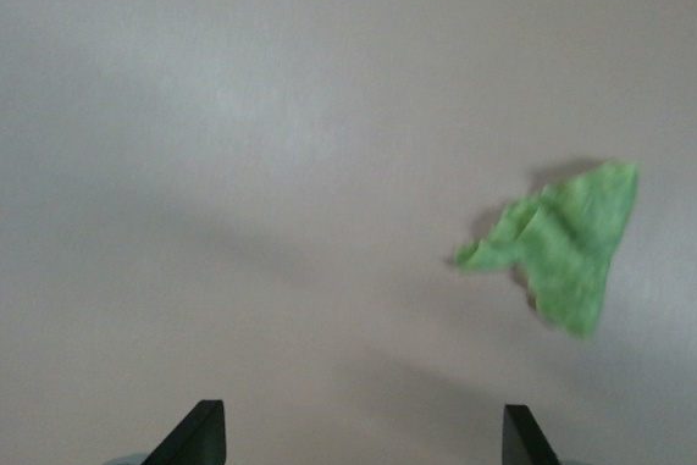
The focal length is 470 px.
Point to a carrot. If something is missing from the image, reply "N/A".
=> N/A
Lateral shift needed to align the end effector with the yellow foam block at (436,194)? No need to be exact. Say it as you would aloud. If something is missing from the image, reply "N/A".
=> N/A
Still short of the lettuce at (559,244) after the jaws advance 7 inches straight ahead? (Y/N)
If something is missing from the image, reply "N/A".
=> N
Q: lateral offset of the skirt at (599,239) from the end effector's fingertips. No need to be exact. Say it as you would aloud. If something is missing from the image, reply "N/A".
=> N/A
